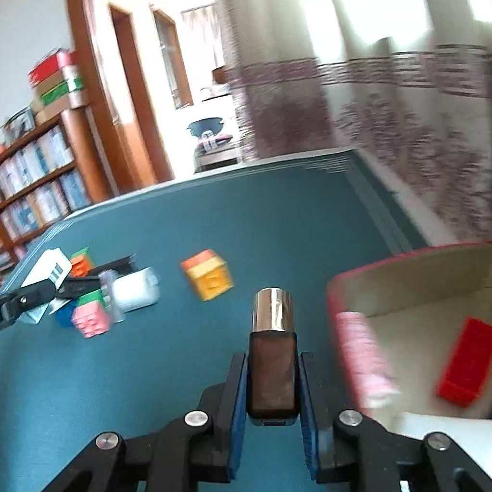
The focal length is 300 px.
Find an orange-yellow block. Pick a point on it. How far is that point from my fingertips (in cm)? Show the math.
Where the fingertips would meet: pixel (274, 368), depth ≈ 12.9 cm
Orange-yellow block: pixel (206, 269), depth ≈ 28.4 cm
Forward = object depth - fingertip depth = 28.4 - 12.9 = 15.5 cm
Right of the fingertips ≈ -6.5 cm
Down from the fingertips ≈ -5.3 cm
Total distance = √(forward² + right² + down²) = √(15.5² + (-6.5)² + (-5.3)²) = 17.6 cm
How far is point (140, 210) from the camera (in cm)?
52.3
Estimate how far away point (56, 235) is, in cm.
55.5
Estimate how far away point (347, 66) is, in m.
0.432
